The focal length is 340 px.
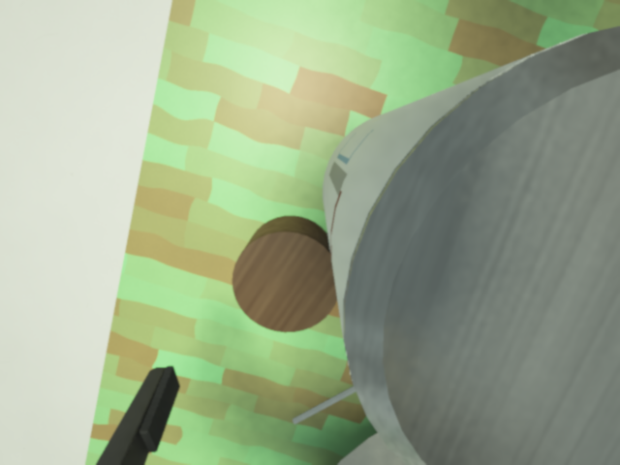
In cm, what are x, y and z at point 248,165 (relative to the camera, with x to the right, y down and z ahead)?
(-2.8, -3.0, 15.4)

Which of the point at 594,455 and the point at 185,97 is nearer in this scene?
the point at 594,455

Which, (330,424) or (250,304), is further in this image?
(330,424)

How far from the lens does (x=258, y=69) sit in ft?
0.472

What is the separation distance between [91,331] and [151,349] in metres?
0.032

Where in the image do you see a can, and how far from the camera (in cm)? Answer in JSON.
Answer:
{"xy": [487, 263], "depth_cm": 3.6}

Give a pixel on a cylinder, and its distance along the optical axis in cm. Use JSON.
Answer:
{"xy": [286, 275], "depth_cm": 13.5}

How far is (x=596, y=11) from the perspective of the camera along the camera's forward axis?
13.7 cm

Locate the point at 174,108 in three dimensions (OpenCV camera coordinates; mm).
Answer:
(-59, -54, 148)

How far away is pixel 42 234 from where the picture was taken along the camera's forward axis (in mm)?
164

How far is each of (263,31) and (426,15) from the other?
0.067 m

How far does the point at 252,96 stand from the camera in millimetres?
147

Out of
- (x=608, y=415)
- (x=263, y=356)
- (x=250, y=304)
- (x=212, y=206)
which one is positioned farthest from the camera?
(x=263, y=356)

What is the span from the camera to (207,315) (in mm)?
174

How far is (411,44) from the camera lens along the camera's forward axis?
141 millimetres

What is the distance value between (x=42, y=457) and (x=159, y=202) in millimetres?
173

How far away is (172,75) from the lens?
145 mm

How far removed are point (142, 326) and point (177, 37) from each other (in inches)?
5.40

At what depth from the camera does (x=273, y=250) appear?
0.435 ft
